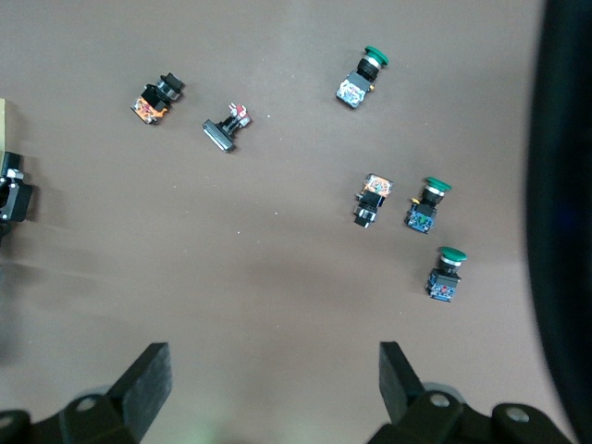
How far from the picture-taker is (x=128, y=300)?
0.599 metres

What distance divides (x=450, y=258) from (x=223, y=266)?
1.153 ft

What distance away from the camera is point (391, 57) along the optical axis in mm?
500

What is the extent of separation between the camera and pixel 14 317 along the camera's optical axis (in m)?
0.618

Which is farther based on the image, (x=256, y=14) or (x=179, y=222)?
(x=179, y=222)

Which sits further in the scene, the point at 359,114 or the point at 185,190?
the point at 185,190

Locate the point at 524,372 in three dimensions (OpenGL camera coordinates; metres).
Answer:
(0.373, -0.246, -0.585)

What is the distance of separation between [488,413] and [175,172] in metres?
0.656

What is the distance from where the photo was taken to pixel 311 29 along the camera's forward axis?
49.8cm

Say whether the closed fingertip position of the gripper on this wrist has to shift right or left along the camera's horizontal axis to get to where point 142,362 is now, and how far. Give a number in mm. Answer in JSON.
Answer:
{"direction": "left", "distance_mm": 47}

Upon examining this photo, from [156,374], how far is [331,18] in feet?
1.658

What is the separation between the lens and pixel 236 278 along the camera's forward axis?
580mm

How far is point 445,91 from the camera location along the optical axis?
1.657ft

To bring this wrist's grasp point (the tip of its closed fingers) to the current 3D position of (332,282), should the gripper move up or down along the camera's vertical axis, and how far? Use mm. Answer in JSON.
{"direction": "down", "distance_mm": 35}

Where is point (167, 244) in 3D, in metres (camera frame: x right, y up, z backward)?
(-0.210, -0.034, -0.575)

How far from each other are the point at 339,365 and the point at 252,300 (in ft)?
0.602

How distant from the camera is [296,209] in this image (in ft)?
1.811

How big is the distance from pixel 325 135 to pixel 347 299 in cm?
25.9

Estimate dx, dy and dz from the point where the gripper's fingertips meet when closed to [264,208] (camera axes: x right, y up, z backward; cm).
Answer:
(-4.2, 8.3, -39.1)

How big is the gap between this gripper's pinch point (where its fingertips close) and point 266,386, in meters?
0.507

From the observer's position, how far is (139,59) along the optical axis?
20.45 inches

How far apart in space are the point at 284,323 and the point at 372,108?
0.363 metres

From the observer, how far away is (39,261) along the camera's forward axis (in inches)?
23.41

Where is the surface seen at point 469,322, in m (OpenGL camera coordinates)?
(0.276, -0.159, -0.573)

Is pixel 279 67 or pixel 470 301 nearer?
pixel 279 67
